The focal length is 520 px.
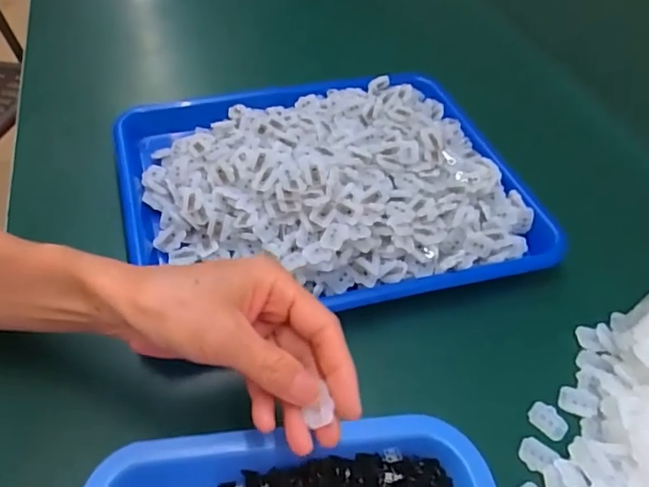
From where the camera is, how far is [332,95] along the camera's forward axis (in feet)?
1.593

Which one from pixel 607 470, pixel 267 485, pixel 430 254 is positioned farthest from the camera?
pixel 430 254

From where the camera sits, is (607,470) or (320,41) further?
(320,41)

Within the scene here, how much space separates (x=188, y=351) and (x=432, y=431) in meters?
0.153

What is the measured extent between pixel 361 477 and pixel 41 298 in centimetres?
20.8

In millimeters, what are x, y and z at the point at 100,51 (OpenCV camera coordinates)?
(-715, -613, 1514)

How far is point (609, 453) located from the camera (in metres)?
0.346

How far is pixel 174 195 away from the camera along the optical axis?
1.351 ft

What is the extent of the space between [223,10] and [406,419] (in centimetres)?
137.6

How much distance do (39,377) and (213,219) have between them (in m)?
0.163

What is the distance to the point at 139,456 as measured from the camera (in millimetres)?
288

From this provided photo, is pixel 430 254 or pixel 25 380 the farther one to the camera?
pixel 430 254

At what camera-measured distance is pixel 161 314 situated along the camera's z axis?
0.249m

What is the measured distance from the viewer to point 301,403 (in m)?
0.273

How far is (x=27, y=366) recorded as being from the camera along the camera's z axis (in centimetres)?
33.4

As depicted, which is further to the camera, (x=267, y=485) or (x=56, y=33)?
(x=56, y=33)

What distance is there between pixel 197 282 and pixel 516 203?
11.48 inches

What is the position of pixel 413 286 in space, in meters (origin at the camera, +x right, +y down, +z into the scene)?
(0.060, 0.028, 0.387)

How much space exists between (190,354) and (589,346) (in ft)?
0.948

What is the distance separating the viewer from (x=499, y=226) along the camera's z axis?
43.3 centimetres

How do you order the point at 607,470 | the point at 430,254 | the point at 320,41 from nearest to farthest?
the point at 607,470 < the point at 430,254 < the point at 320,41

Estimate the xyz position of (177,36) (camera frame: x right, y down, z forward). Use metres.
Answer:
(-0.460, -0.649, 1.518)

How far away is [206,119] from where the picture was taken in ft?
1.581
